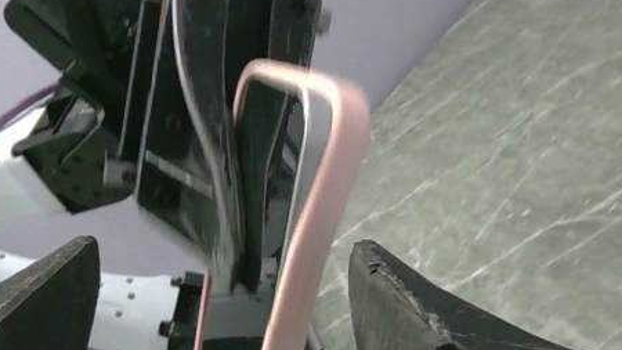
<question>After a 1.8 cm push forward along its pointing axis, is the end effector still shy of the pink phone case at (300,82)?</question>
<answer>Yes.</answer>
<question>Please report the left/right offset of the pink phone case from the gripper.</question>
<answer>Right 2.0 cm.</answer>
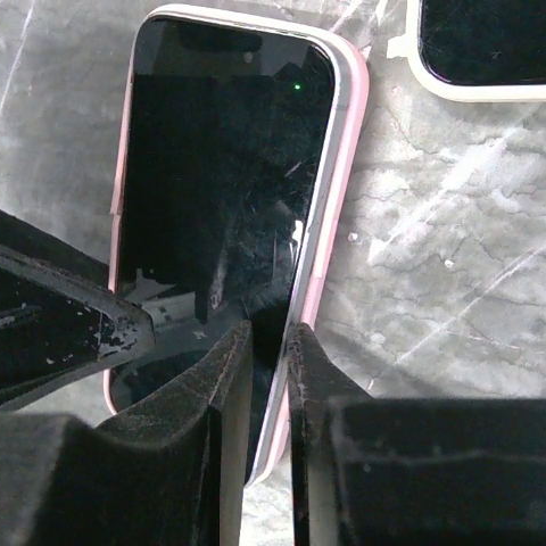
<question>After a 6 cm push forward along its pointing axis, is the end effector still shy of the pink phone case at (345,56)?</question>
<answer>No.</answer>
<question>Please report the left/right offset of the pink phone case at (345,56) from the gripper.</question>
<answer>Right 1.9 cm.</answer>
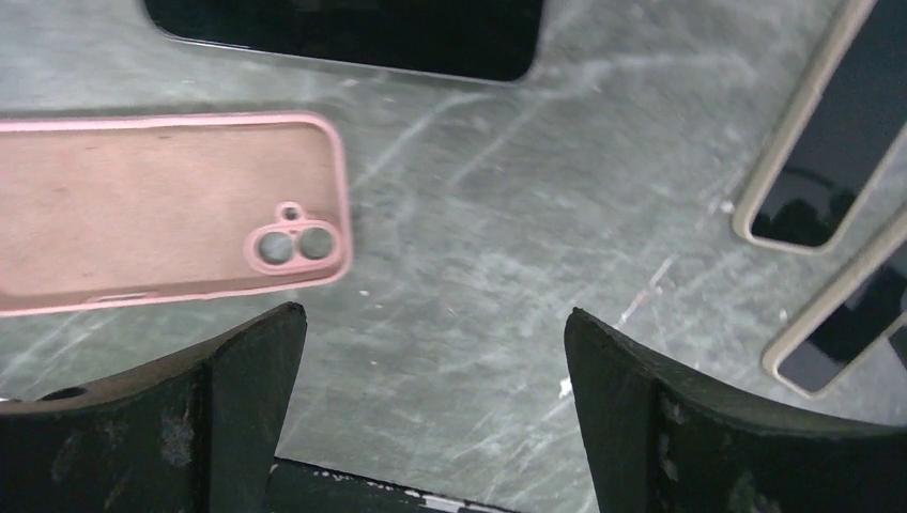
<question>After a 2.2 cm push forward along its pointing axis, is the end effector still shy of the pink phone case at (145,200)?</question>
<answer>Yes.</answer>
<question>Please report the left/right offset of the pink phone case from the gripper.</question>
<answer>Left 12.0 cm.</answer>
